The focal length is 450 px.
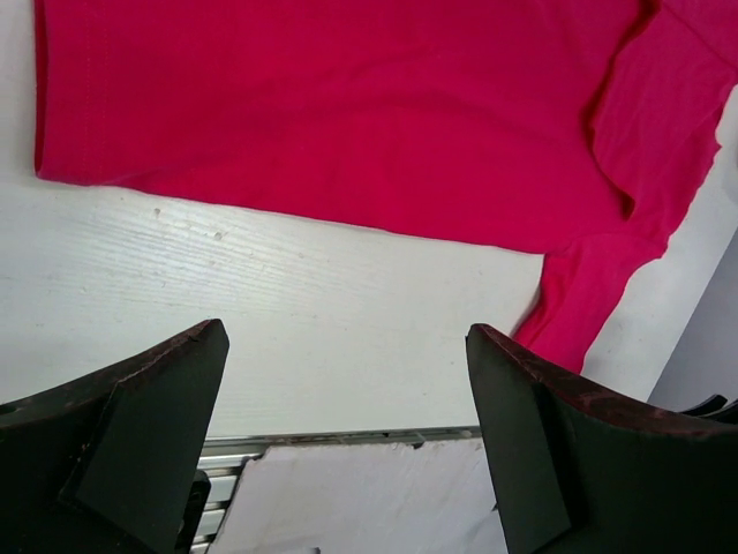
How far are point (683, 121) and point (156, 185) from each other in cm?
52.0

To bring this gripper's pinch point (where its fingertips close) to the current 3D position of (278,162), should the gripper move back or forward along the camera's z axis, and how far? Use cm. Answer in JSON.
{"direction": "forward", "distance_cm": 10.3}

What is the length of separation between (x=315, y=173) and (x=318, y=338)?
11.5 cm

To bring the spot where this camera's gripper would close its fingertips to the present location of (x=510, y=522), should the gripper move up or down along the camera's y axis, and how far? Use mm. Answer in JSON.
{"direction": "down", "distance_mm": 40}

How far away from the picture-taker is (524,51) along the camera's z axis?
32.1 cm

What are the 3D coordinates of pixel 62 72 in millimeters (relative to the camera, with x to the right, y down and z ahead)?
(-122, -86, 184)

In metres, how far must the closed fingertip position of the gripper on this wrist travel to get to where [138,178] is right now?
0.138

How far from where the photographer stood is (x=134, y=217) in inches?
8.88

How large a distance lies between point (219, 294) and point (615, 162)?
15.17 inches

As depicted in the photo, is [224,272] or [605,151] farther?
[605,151]

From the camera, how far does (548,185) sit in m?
0.391

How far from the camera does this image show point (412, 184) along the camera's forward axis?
1.019ft

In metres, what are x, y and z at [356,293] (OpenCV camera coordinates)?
(-0.002, 0.009, 0.322)

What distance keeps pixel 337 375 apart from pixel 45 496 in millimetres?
278

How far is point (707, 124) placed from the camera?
1.633ft

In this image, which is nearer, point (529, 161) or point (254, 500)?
point (254, 500)

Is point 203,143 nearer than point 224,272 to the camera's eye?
Yes

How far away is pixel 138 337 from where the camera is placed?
248mm

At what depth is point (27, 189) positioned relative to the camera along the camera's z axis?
7.78 inches

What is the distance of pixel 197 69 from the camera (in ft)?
0.700

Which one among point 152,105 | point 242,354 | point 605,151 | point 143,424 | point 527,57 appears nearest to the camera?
point 143,424

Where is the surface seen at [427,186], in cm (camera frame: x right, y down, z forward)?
(4.7, -6.7, 31.9)

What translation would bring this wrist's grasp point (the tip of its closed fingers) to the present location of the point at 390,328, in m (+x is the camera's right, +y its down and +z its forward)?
(0.029, 0.020, 0.204)

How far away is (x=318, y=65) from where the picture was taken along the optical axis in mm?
245

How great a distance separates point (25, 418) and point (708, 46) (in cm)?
60.2

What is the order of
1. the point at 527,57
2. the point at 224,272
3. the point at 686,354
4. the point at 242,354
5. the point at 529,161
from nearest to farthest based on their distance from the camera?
the point at 224,272 < the point at 242,354 < the point at 527,57 < the point at 529,161 < the point at 686,354

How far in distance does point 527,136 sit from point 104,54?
0.293m
